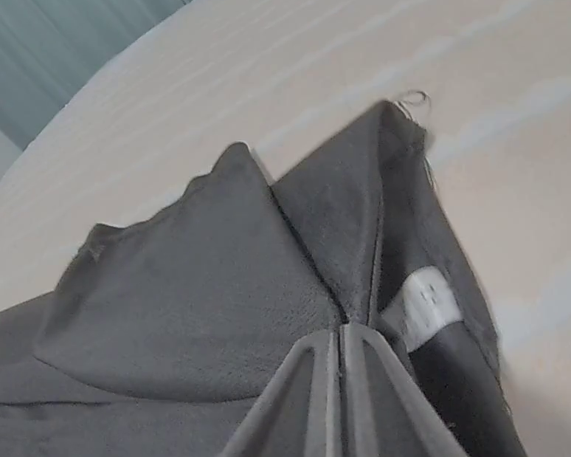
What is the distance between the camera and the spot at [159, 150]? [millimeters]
339 mm.

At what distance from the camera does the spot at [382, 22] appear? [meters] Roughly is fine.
0.24 m.

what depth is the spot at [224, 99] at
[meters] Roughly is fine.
0.32 m.

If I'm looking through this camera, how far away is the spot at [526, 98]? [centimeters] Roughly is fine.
13 cm.

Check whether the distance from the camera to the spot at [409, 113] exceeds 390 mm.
No.

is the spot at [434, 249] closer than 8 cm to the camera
No.

